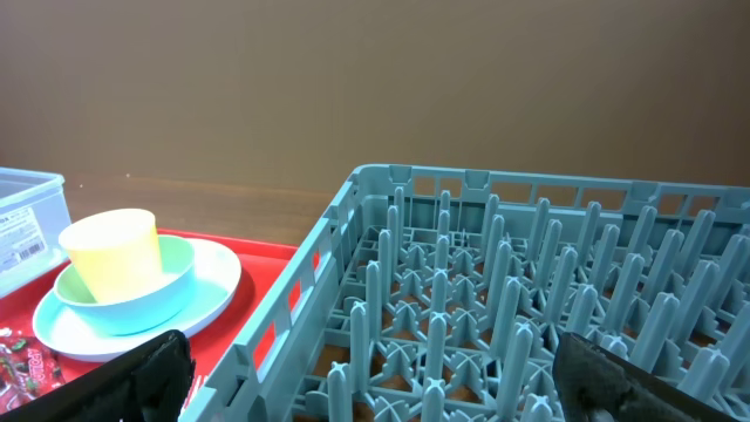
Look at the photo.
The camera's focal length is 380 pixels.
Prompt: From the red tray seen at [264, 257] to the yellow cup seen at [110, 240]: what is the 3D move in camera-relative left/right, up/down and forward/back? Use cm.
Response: left by 9.4 centimetres, then up by 3.2 centimetres, then back by 14.2 centimetres

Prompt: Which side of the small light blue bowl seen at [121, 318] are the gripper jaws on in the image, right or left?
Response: right

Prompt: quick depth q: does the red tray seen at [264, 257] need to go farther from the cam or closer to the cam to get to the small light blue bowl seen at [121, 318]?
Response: closer

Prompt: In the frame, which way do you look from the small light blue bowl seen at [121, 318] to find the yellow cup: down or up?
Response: up

